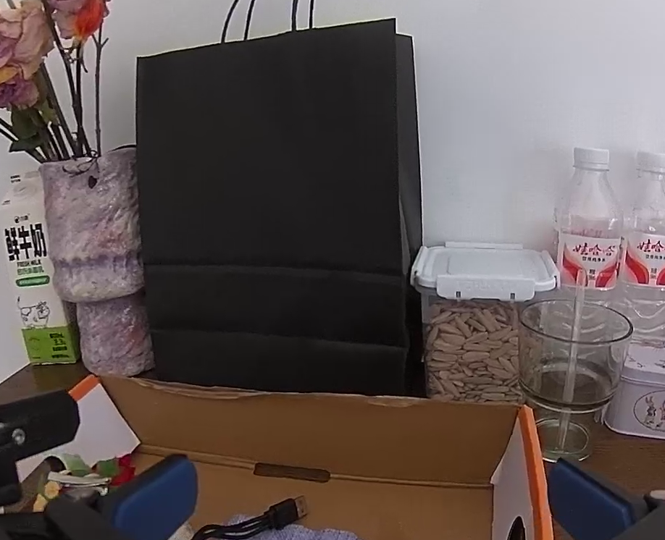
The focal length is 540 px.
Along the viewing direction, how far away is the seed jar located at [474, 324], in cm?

42.6 centimeters.

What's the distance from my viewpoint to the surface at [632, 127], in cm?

44.2 centimeters.

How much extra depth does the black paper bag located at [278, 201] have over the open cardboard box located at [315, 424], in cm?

8.4 centimeters.

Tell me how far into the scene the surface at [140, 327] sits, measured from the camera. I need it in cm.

55.6 centimeters.

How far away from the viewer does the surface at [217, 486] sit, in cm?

36.7 centimeters.

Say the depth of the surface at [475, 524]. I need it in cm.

31.1 centimeters.

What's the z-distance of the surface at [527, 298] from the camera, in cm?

39.9 centimeters.

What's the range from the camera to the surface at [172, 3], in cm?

53.3 centimeters.

